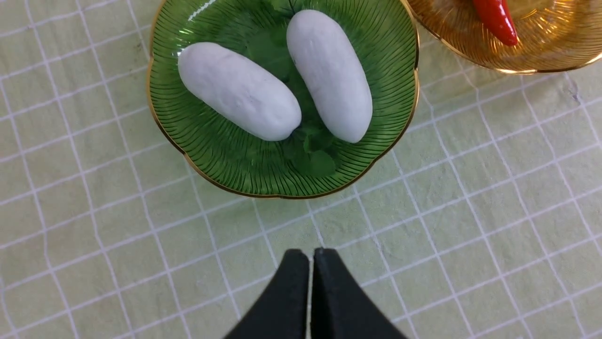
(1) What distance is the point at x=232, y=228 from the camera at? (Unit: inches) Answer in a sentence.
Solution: From the viewpoint of this photo, the point at x=232, y=228 is 15.7 inches away.
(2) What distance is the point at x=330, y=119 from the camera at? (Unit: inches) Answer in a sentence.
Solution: From the viewpoint of this photo, the point at x=330, y=119 is 14.8 inches away.
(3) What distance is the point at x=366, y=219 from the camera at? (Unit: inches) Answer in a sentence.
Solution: From the viewpoint of this photo, the point at x=366, y=219 is 15.9 inches away.
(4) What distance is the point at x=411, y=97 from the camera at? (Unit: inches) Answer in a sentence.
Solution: From the viewpoint of this photo, the point at x=411, y=97 is 15.0 inches away.
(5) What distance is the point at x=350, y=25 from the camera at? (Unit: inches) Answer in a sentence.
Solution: From the viewpoint of this photo, the point at x=350, y=25 is 16.6 inches away.
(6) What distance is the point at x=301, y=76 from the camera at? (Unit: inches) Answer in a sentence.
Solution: From the viewpoint of this photo, the point at x=301, y=76 is 15.4 inches away.
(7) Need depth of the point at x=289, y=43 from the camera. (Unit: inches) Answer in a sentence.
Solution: The range from the camera to the point at x=289, y=43 is 15.2 inches.
